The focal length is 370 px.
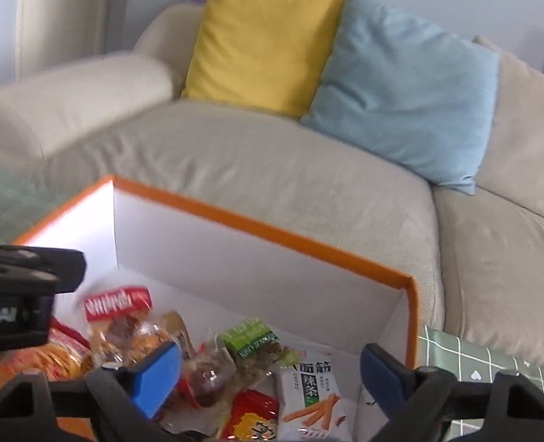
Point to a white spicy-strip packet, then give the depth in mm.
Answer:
(311, 395), 282 mm

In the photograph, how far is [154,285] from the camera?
14.75 inches

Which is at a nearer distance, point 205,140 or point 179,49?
point 205,140

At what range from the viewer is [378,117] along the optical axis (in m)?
0.81

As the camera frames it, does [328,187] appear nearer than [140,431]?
No

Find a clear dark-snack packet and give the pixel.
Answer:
(205,375)

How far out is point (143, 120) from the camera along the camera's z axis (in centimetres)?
76.3

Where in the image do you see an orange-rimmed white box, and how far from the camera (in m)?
(257, 224), 0.311 m

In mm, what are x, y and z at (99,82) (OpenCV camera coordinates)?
(-419, -349, 798)

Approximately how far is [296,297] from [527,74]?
0.96m

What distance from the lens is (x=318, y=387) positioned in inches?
11.41

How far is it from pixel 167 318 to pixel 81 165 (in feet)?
1.32

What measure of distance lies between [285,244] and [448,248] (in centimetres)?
40.6

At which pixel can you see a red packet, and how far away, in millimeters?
(118,303), 322 millimeters

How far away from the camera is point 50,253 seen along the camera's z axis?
0.13 meters

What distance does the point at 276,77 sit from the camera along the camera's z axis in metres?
0.91

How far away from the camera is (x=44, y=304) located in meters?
0.09

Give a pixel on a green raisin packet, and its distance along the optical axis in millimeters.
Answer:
(252, 338), 290 millimeters

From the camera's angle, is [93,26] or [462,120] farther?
[93,26]

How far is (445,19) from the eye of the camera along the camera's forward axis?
3.256 feet

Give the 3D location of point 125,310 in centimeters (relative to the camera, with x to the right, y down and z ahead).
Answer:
(-13.7, 8.1, 32.0)

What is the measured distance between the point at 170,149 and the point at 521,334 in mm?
652
